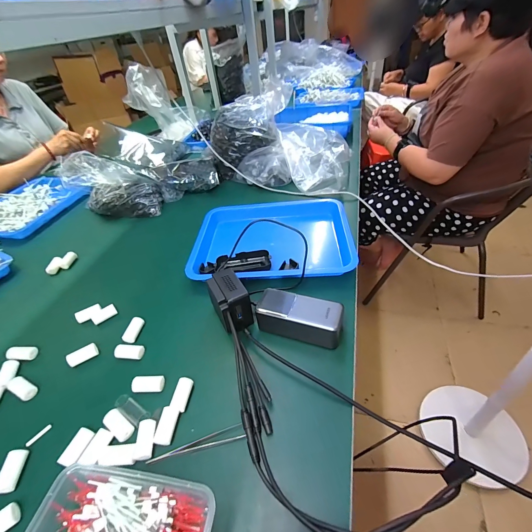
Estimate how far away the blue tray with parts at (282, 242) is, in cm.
62.9
